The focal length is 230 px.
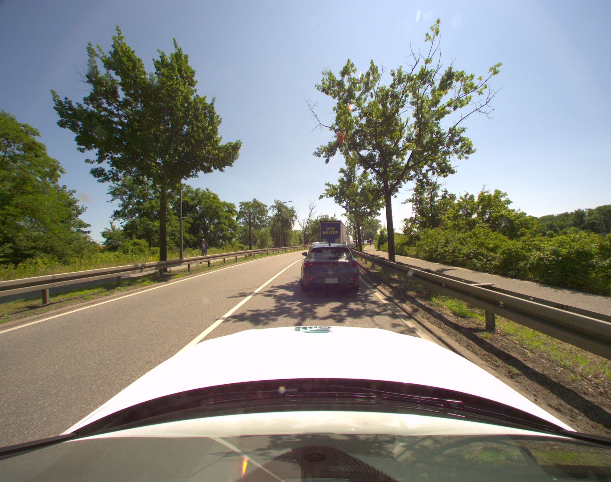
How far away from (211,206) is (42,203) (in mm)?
21100

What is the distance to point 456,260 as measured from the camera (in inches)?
414

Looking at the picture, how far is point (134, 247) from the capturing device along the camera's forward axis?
21121mm

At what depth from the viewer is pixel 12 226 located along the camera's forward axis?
1652cm

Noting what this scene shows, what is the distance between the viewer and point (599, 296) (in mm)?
4797

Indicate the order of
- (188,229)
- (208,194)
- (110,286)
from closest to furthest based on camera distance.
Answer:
(110,286) < (188,229) < (208,194)

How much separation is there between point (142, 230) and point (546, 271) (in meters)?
30.8

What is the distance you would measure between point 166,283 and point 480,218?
15957 millimetres

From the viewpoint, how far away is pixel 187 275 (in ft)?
33.3

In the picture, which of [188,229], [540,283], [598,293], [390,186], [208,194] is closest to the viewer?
[598,293]

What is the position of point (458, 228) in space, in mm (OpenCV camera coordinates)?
(8928, -668, 13709)

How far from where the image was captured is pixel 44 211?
1571cm

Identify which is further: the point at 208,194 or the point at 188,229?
the point at 208,194

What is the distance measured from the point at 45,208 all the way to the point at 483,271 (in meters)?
26.7

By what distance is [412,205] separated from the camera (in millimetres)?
20515

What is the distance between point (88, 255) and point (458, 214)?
1091 inches

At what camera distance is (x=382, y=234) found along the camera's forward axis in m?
30.0

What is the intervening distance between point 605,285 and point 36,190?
29466 mm

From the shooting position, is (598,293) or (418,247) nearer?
(598,293)

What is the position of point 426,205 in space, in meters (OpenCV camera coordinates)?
(10.47, -3.06, 20.52)

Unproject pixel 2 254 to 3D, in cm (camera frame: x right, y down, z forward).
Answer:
(-1822, 84, 1357)

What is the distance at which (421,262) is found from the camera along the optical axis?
12561mm

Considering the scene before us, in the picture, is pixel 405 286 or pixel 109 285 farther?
pixel 109 285
